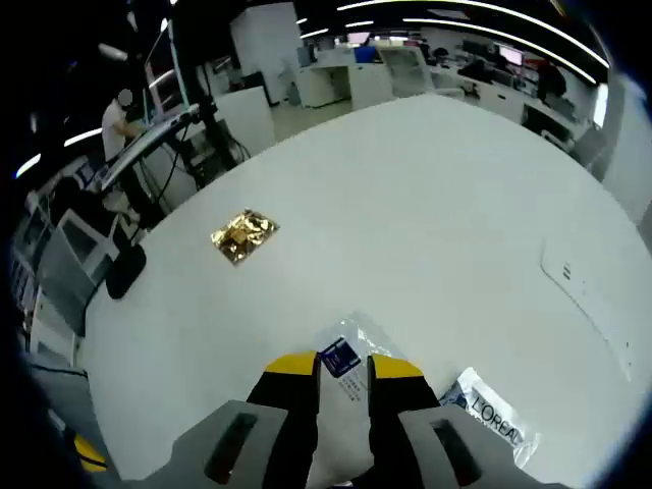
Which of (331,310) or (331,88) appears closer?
(331,310)

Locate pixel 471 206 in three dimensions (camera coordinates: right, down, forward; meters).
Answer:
(0.149, -0.056, 0.210)

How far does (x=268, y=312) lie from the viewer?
0.16 meters

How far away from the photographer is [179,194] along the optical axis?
1196mm

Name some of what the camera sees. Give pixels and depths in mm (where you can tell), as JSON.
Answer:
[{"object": "white sachet", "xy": [494, 421]}, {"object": "small silver sachet", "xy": [346, 369], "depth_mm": 132}]

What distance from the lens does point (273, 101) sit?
3023 mm

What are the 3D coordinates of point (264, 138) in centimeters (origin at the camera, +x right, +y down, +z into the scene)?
(-62.7, -96.9, 150.7)

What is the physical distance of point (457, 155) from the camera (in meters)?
0.28

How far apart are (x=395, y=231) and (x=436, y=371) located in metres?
0.13

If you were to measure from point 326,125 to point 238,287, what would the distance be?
36.3 cm

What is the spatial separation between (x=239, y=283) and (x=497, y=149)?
472 millimetres

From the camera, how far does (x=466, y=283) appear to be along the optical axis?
0.16 metres

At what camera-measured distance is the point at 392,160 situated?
0.27 metres

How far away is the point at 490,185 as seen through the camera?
0.23 m

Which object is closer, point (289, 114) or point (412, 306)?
point (412, 306)

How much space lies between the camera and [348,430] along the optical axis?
10.6 cm

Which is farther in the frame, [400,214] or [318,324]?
[400,214]

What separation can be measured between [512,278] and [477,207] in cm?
9.5
